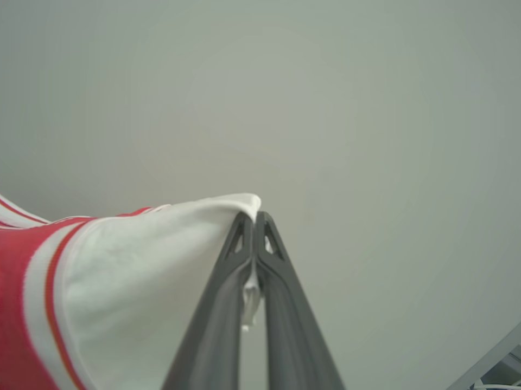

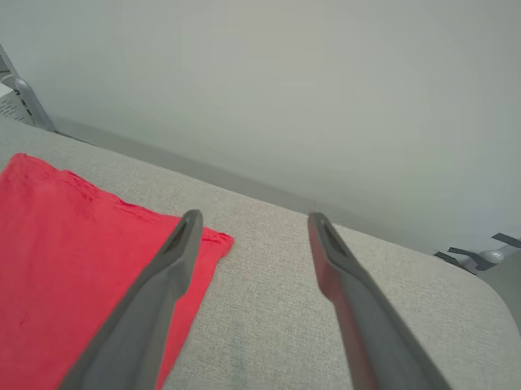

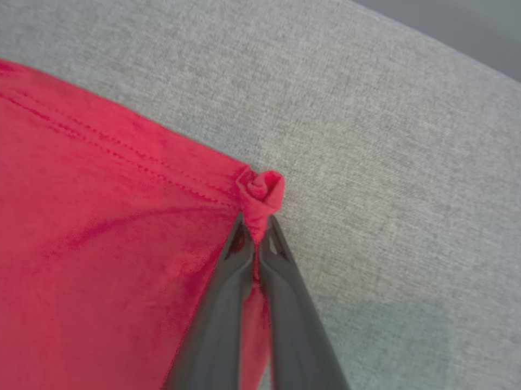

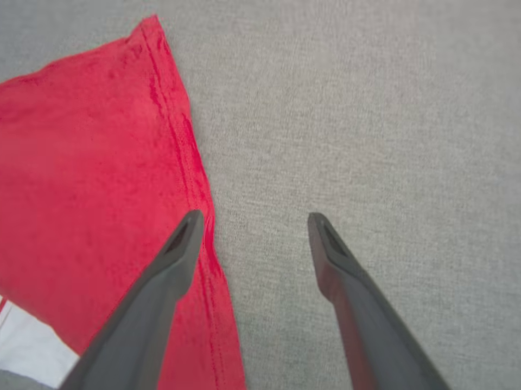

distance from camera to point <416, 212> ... 18.6 cm
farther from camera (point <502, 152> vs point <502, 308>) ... point <502, 152>
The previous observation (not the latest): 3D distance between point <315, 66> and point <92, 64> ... 9.7 cm
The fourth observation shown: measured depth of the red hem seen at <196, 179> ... 18.2 cm
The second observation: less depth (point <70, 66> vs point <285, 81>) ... point <285, 81>
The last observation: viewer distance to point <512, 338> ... 16.7 cm
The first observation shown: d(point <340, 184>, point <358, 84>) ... 12.6 cm
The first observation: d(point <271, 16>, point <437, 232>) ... 35.7 cm
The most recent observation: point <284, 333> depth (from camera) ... 16.4 cm
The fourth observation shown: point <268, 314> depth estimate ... 16.6 cm
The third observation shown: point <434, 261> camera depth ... 12.3 cm
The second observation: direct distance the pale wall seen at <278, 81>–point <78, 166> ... 32.5 cm
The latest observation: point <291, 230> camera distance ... 17.8 cm
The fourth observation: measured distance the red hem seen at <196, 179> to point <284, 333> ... 11.4 cm
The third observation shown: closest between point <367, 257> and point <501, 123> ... point <367, 257>
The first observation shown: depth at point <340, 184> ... 36.0 cm
